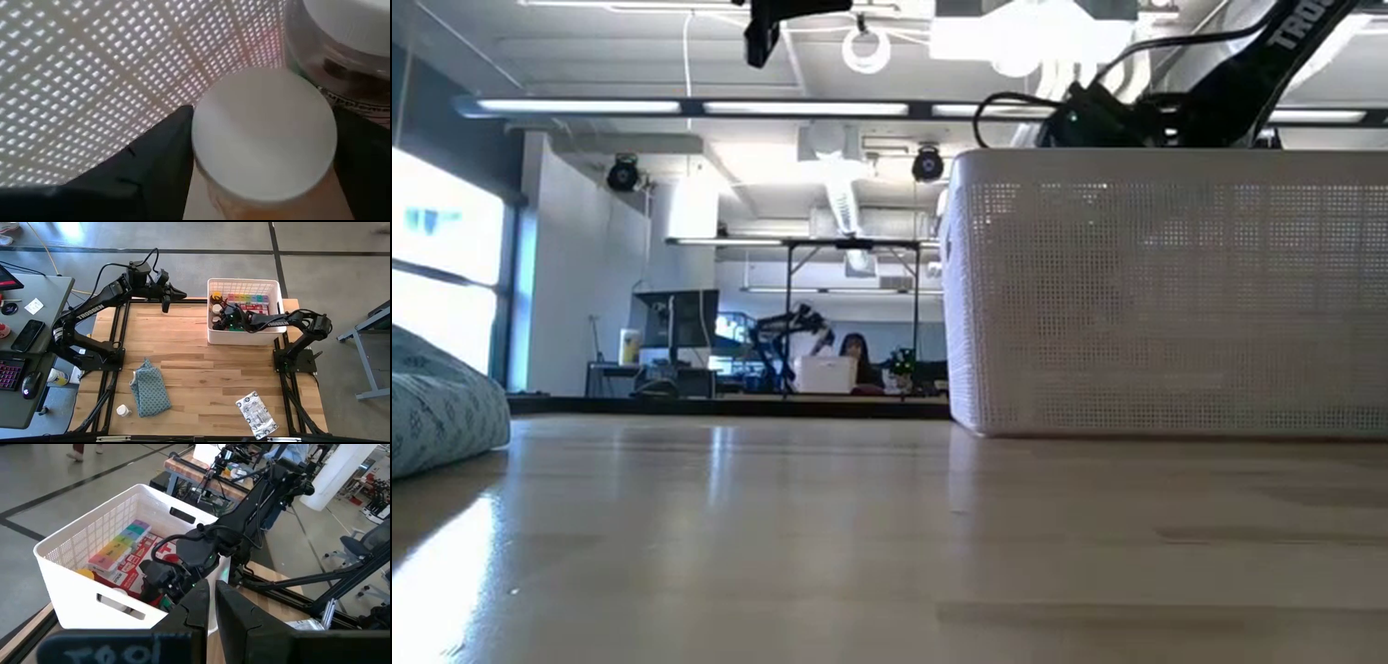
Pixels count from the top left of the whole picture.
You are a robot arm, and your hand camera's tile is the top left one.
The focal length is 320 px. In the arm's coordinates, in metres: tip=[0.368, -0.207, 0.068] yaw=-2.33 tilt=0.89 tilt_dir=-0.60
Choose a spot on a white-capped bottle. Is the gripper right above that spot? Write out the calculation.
White-capped bottle: at (263, 150)
Spot straight below the gripper: (265, 117)
Error right in the picture ≈ 0.000 m
Error up in the picture ≈ -0.015 m
Picture right, in the arm's axes = (cos(yaw), sin(yaw)) = (cos(-2.33), sin(-2.33)) = (-0.688, -0.725)
Picture up, in the arm's axes = (-sin(yaw), cos(yaw)) = (0.725, -0.688)
Move = error right × picture right + error up × picture up = 0.000 × (-0.688, -0.725) + (-0.015) × (0.725, -0.688) = (-0.011, 0.010) m
Target = tip + move = (0.368, -0.207) + (-0.011, 0.010) = (0.357, -0.197) m
Distance to move = √((-0.011)² + 0.010²) = 0.015 m
Lined up (within 0.02 m)? 0.015 < 0.02, so yes
